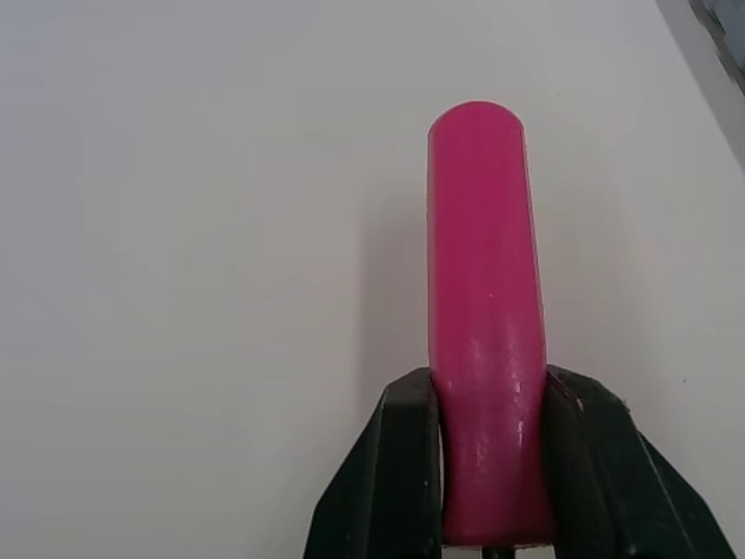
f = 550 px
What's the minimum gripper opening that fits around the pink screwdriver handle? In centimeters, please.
1.9 cm
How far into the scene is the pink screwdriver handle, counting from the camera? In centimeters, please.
9.0 cm
